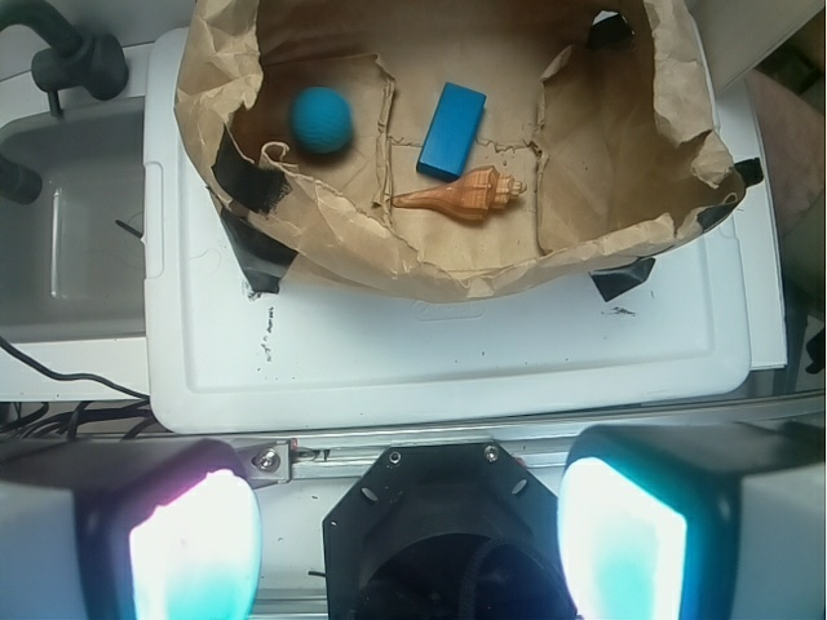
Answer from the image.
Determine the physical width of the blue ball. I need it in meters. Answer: 0.041
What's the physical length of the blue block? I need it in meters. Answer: 0.065
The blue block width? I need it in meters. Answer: 0.030
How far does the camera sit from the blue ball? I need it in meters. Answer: 0.272
